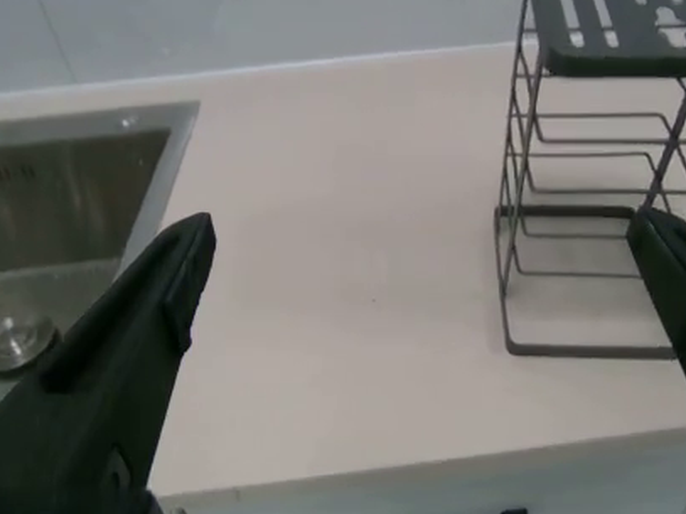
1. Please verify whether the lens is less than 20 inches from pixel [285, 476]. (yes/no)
yes
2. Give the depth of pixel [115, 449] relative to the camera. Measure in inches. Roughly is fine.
Pixel [115, 449] is at a depth of 3 inches.
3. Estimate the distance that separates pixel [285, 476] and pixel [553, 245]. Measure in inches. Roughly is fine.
Pixel [285, 476] and pixel [553, 245] sit about 10 inches from each other.
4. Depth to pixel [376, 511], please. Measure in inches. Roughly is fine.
As far as I can tell, pixel [376, 511] is 13 inches from the camera.
